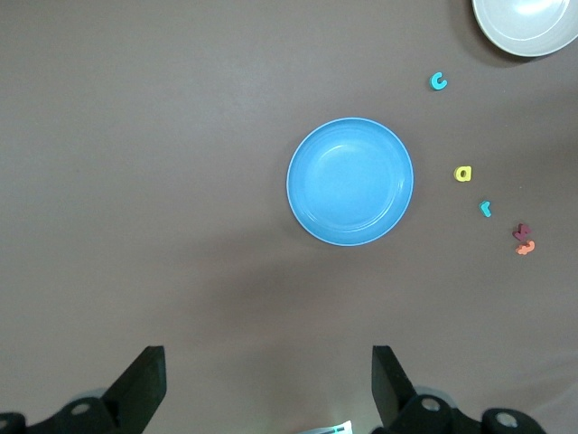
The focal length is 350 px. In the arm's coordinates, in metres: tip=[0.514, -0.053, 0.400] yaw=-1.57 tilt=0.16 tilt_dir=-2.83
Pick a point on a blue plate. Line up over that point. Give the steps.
Blue plate: pixel (349, 175)
Spot straight below the gripper: (272, 200)
Offset right in the picture ≈ 0.124 m
Offset up in the picture ≈ 0.036 m
Picture right, in the arm's axes = (cos(yaw), sin(yaw)) = (cos(-1.57), sin(-1.57)) = (0.001, -1.000)
Picture up, in the arm's axes = (-sin(yaw), cos(yaw)) = (1.000, 0.001)
Move = offset right × picture right + offset up × picture up = 0.124 × (0.001, -1.000) + 0.036 × (1.000, 0.001) = (0.036, -0.124) m
Target = tip + move = (0.514, -0.053) + (0.036, -0.124) = (0.550, -0.177) m
Distance to move = √(0.036² + (-0.124)²) = 0.129 m
Already lined up (within 0.02 m)? 0.129 ≥ 0.02, so no
